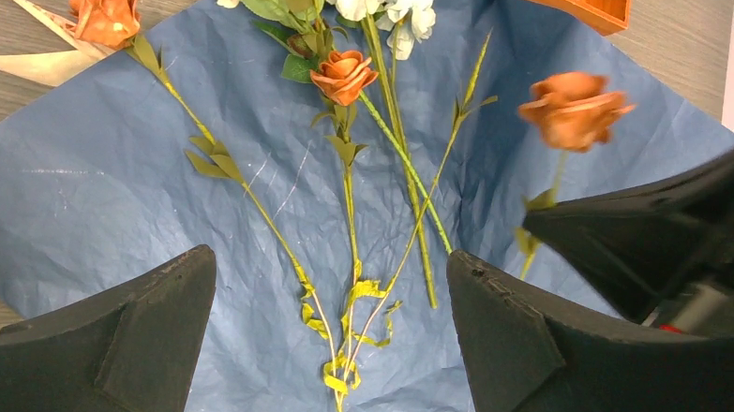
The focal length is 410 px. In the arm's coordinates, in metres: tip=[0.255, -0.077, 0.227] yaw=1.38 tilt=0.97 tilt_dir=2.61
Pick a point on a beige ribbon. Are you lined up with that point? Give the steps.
Beige ribbon: at (51, 67)
Spot straight below the gripper: (227, 231)
Gap right in the picture ≈ -0.121 m
Gap up in the picture ≈ 0.117 m
Picture right, in the arm's axes = (cos(yaw), sin(yaw)) = (cos(1.38), sin(1.38)) = (0.190, 0.982)
Picture up, in the arm's axes = (-sin(yaw), cos(yaw)) = (-0.982, 0.190)
Move = gap right · picture right + gap up · picture up = -0.121 · (0.190, 0.982) + 0.117 · (-0.982, 0.190) = (-0.138, -0.097) m
Target = tip + move = (0.255, -0.077) + (-0.138, -0.097) = (0.117, -0.174) m
Length of the move = √((-0.138)² + (-0.097)²) = 0.169 m
Lined up (within 0.02 m)? 0.169 ≥ 0.02, so no
